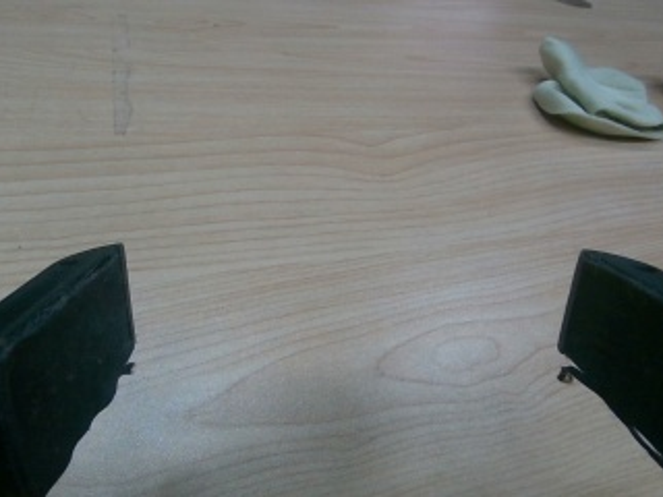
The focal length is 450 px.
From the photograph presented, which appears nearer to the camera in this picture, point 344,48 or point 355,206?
point 355,206

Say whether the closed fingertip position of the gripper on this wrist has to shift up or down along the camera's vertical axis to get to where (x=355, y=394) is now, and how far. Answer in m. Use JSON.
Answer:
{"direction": "down", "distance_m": 0.035}

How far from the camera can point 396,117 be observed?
25.8cm

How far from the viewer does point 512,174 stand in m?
0.23

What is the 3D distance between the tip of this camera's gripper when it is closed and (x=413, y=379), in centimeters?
4.7

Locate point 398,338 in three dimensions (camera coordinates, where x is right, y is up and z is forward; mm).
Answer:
(22, -30, 150)

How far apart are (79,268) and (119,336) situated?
0.01m

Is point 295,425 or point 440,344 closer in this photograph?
point 295,425

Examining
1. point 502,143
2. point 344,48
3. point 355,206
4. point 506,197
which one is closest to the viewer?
point 355,206

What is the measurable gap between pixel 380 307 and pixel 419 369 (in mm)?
25

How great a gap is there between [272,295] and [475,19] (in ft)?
1.24

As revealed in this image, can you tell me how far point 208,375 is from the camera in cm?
12.8

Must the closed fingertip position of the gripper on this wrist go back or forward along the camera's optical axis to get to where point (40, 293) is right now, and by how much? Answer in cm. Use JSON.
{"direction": "back", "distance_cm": 4.9}

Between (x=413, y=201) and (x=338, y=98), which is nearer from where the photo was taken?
(x=413, y=201)

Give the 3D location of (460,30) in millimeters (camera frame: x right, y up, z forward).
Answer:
(109, 186, 387)

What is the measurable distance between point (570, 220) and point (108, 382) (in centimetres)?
20.6

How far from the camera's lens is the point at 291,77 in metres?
0.27

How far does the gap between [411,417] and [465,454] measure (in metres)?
0.02

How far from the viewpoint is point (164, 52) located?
0.27m

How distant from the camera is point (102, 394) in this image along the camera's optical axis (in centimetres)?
7.5

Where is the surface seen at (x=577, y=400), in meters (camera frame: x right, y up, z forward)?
(0.076, -0.048, 0.144)

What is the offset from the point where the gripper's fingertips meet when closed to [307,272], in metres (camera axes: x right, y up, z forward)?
(-0.012, -0.001, 0.050)

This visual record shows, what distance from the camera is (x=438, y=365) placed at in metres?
0.14

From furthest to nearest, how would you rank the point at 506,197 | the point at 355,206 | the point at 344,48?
the point at 344,48, the point at 506,197, the point at 355,206

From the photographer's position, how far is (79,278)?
0.229 ft

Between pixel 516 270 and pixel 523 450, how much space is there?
0.245ft

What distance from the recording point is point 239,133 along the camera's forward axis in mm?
221
